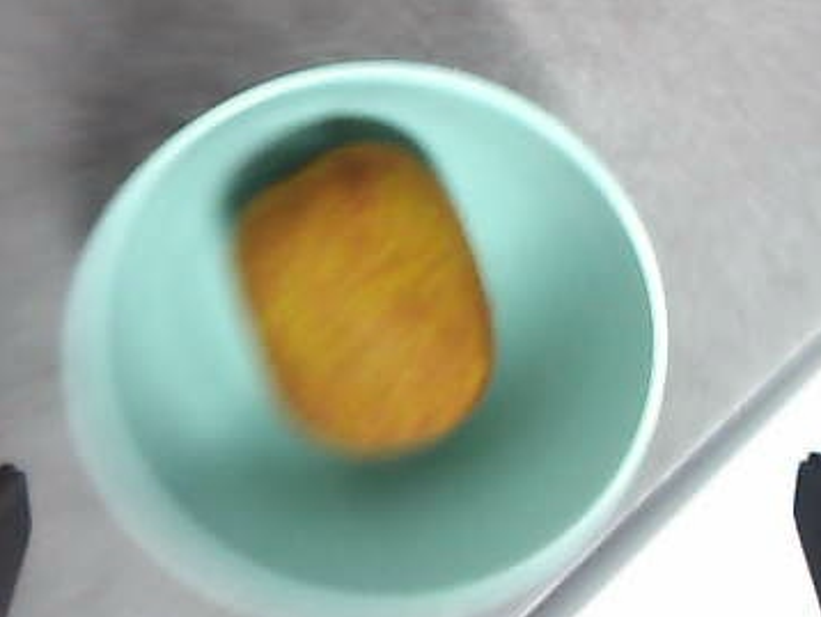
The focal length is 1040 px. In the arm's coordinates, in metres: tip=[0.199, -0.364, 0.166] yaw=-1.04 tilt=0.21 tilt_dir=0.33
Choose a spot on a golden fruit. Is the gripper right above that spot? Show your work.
Golden fruit: pixel (363, 297)
Spot straight below the gripper: (401, 302)
Error right in the image: about -0.008 m
Error up in the image: about 0.001 m
Image right, in the arm's axes = (cos(yaw), sin(yaw)) = (cos(-1.04), sin(-1.04)) = (0.506, -0.862)
Image up, in the arm's axes = (-sin(yaw), cos(yaw)) = (0.862, 0.506)
Move = error right * image right + error up * image up = -0.008 * (0.506, -0.862) + 0.001 * (0.862, 0.506) = (-0.003, 0.007) m
Goal = tip + move = (0.199, -0.364) + (-0.003, 0.007) = (0.196, -0.357) m
Distance to move = sqrt((-0.003)^2 + 0.007^2) = 0.008 m
Lined up (within 0.02 m)? 0.008 < 0.02, so yes
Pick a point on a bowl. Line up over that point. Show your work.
Bowl: pixel (585, 441)
Spot straight below the gripper: (401, 302)
Error right in the image: about 0.042 m
Error up in the image: about -0.034 m
Image right, in the arm's axes = (cos(yaw), sin(yaw)) = (cos(-1.04), sin(-1.04)) = (0.506, -0.862)
Image up, in the arm's axes = (-sin(yaw), cos(yaw)) = (0.862, 0.506)
Move = error right * image right + error up * image up = 0.042 * (0.506, -0.862) + (-0.034) * (0.862, 0.506) = (-0.008, -0.053) m
Goal = tip + move = (0.199, -0.364) + (-0.008, -0.053) = (0.191, -0.417) m
Distance to move = sqrt((-0.008)^2 + (-0.053)^2) = 0.054 m
Already lined up (within 0.02 m)? 0.054 >= 0.02, so no
